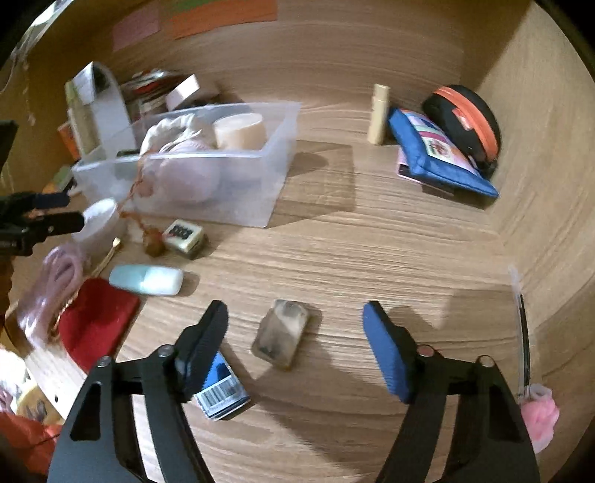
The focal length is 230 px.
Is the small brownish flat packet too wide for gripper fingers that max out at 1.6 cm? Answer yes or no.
yes
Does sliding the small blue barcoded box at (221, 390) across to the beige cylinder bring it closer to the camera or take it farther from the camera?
farther
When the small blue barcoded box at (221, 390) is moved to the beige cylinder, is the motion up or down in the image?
up
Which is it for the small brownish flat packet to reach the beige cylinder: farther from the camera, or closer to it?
farther
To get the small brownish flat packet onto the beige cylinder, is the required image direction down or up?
up
